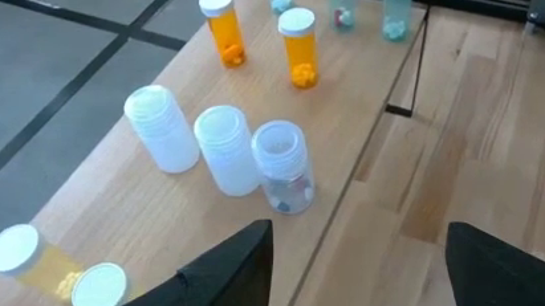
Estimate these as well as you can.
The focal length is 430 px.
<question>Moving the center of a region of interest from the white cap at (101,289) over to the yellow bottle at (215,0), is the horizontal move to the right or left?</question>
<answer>right</answer>
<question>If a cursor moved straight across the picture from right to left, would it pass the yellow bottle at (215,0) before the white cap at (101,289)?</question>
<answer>yes</answer>
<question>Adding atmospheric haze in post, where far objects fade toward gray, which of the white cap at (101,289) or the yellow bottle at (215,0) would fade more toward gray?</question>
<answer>the yellow bottle</answer>
